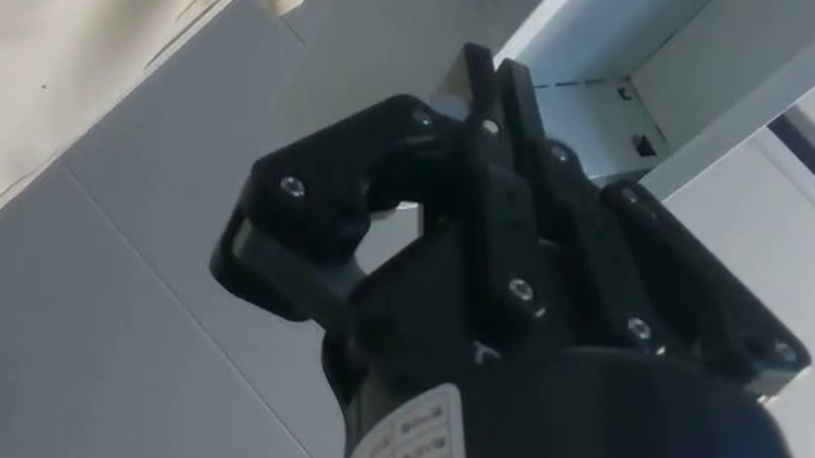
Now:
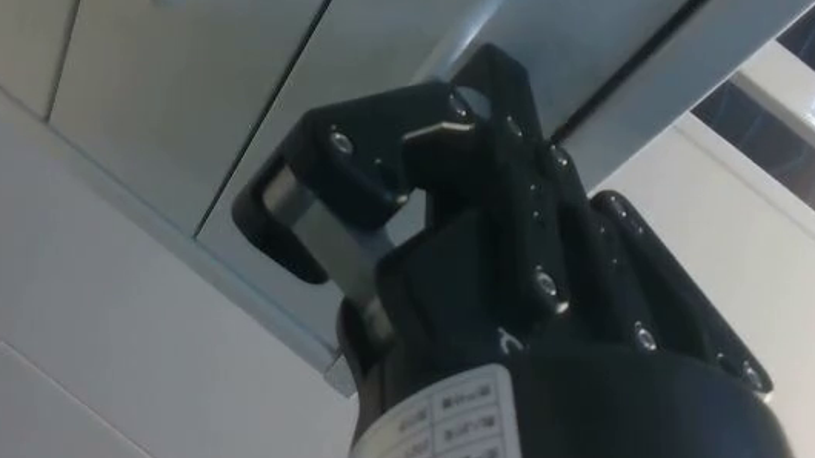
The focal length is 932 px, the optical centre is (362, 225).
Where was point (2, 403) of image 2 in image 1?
[161, 348]
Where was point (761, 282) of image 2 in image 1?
out of view
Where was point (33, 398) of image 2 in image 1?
[188, 349]
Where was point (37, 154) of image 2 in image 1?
[237, 135]
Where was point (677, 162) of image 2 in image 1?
out of view
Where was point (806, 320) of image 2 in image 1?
out of view
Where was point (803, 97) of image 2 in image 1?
out of view
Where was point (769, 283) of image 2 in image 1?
out of view
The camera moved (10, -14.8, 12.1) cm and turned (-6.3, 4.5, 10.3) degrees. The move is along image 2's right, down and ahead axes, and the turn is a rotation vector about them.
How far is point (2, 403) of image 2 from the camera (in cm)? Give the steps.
Same point in image 1: (161, 348)
Lens distortion: small
Corrected for the turn = (161, 348) rotated by (6.3, -4.5, -10.3) degrees = (102, 287)
Shift in y = 287 - 403 = -116 px
Pixels from centre = 287 - 225 = 62 px
Depth = (focal length * move down - pixels from centre * move ahead) / shift = (932 * (-14.8) - 62 * 12.1) / (-116) = (-13793.6 - 750.2) / (-116) = -14543.8 / (-116) = 125.4 cm
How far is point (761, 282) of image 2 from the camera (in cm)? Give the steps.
Same point in image 1: out of view, so can't triangulate
Depth ~ 123.9 cm
